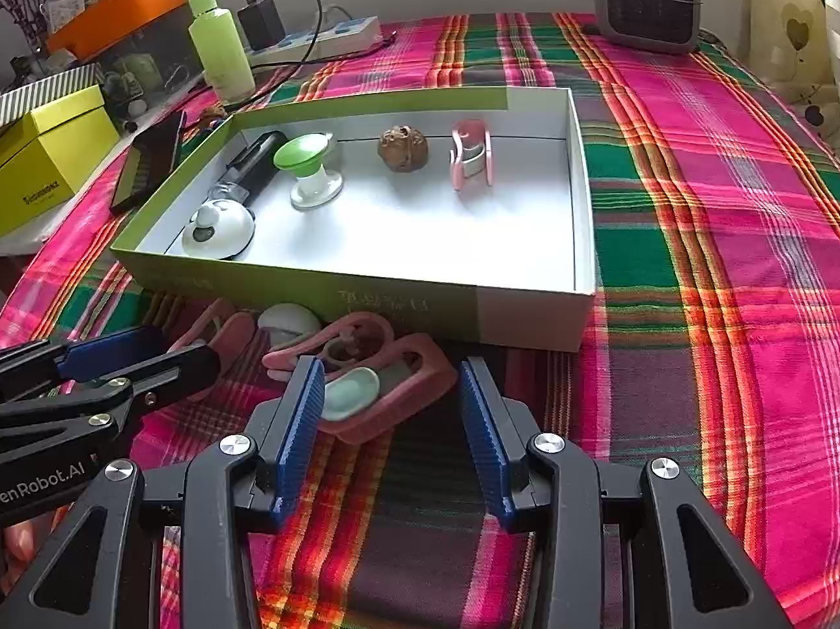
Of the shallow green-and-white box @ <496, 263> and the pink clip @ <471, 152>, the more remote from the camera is the pink clip.
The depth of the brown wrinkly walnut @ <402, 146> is 213 millimetres.
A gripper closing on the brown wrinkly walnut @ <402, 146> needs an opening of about 28 millimetres.
